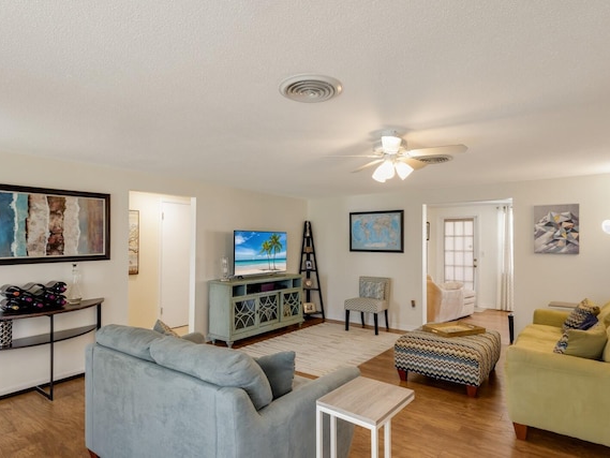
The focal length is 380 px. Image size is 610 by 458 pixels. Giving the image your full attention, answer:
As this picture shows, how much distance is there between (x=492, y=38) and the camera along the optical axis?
4.80ft

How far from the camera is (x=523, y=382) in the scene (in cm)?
270

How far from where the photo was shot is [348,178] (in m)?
4.75

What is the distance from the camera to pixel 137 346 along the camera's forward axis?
2148 mm

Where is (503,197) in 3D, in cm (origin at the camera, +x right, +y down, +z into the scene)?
(266, -42, 508)

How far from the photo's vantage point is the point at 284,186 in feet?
17.7

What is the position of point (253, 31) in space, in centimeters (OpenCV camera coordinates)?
(-19, -74, 142)

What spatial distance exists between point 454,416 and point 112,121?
3.38 m

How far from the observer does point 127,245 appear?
13.9ft

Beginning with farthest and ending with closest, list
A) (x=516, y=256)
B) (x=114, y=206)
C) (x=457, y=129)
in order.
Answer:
(x=516, y=256) > (x=114, y=206) > (x=457, y=129)

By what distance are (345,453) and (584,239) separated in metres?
4.06

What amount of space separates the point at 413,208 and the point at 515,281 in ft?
5.75

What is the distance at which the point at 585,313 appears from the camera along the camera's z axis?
3627mm

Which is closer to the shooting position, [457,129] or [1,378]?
[457,129]

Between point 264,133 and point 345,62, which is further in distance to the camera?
point 264,133

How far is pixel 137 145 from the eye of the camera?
310cm

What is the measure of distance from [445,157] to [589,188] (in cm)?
284

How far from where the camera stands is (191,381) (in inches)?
71.7

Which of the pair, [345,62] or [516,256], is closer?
[345,62]

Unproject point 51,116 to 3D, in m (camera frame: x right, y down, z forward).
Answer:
(-1.60, -0.71, 2.37)

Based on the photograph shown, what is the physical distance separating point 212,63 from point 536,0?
1240mm

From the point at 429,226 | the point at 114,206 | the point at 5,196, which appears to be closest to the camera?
the point at 5,196

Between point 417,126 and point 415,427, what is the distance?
2237mm
